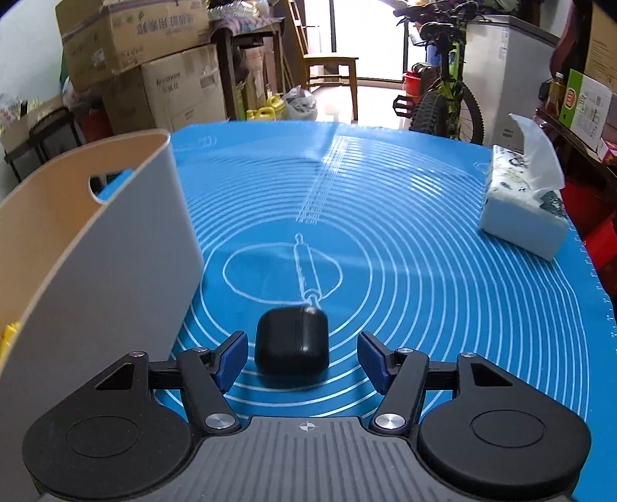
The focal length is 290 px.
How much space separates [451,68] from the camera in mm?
644

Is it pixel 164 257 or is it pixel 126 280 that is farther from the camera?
pixel 164 257

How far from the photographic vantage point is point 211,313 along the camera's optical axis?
19.8cm

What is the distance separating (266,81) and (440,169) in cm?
141.8

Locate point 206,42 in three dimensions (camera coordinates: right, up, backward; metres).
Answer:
(-0.368, 0.827, -0.739)

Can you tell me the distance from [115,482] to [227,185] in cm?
32.1

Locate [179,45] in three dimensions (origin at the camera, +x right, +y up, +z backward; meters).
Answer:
(-0.412, 0.717, -0.629)

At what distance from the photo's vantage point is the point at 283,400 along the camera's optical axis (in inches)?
6.09

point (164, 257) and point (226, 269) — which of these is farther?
point (226, 269)

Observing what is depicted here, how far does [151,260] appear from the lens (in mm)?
139

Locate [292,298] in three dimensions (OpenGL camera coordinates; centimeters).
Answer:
(-1.1, -1.9, -20.3)

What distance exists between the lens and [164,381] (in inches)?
3.20

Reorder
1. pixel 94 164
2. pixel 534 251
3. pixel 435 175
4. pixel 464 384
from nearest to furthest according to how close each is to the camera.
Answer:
1. pixel 464 384
2. pixel 94 164
3. pixel 534 251
4. pixel 435 175

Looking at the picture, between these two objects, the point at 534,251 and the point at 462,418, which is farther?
the point at 534,251

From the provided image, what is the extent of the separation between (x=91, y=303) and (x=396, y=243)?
21.9 cm

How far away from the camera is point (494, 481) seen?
0.108 ft

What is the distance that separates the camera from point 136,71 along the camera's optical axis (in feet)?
1.798

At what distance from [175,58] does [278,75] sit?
3.240 feet

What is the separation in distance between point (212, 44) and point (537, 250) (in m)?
1.135

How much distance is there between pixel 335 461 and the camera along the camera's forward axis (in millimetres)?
46

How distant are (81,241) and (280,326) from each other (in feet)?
0.374

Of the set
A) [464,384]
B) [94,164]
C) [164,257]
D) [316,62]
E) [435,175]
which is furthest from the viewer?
[316,62]

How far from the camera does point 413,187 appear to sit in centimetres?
29.1
